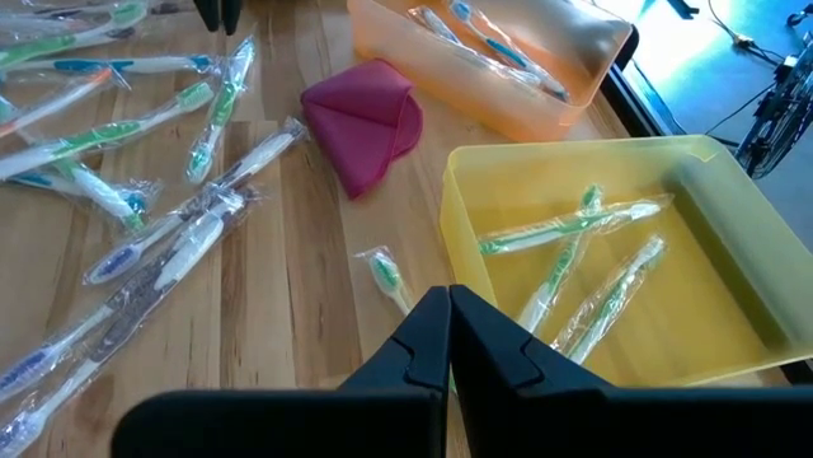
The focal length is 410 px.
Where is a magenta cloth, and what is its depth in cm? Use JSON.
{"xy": [360, 107], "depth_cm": 36.6}
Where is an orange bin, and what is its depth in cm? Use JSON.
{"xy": [568, 33], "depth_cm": 48.4}
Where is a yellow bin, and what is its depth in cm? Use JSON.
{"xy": [715, 322], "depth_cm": 32.7}
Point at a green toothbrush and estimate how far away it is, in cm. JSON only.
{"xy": [535, 313], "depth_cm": 29.7}
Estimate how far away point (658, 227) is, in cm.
36.8
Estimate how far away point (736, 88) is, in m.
2.165
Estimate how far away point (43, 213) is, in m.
0.283
